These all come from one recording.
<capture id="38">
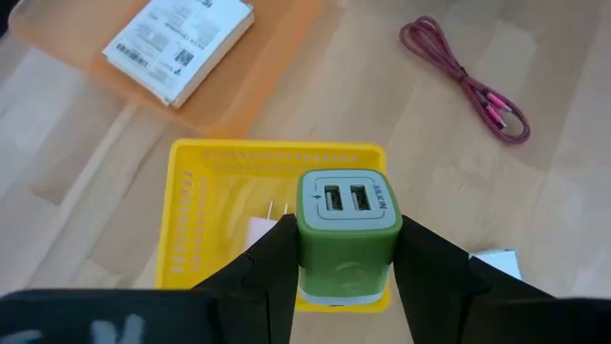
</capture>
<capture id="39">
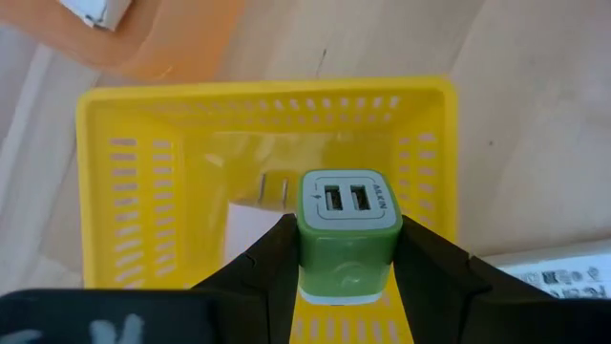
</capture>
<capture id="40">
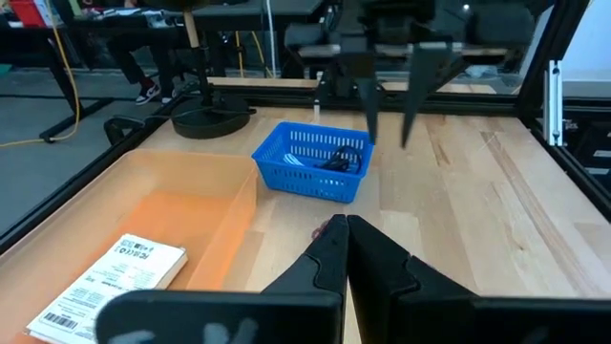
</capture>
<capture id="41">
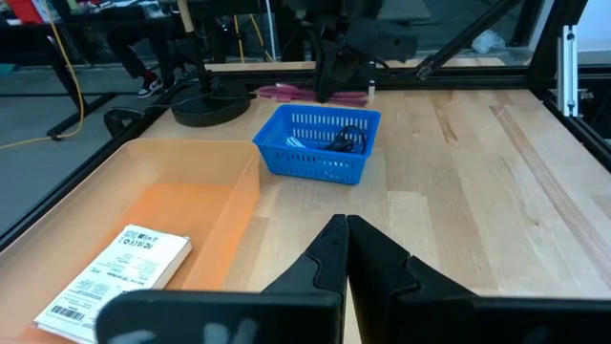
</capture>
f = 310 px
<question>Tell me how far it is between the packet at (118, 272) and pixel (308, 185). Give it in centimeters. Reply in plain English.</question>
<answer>approx 23.4 centimeters</answer>
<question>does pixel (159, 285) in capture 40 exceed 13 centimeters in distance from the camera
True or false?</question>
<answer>true</answer>
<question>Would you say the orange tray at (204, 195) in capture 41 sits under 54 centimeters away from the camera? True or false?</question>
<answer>true</answer>
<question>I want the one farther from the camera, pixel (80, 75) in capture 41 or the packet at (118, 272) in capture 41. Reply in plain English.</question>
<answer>Farther: pixel (80, 75) in capture 41</answer>
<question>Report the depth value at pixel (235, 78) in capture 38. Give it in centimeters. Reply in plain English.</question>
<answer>About 29.2 centimeters.</answer>
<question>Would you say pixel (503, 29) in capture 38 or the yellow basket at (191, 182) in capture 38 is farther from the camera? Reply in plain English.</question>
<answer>Pixel (503, 29) in capture 38 sits farther back.</answer>
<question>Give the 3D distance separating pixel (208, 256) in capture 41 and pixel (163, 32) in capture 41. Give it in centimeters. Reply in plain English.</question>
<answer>Around 204.7 centimeters, point to point.</answer>
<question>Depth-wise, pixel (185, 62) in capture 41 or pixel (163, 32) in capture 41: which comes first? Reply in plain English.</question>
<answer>Pixel (163, 32) in capture 41, I think.</answer>
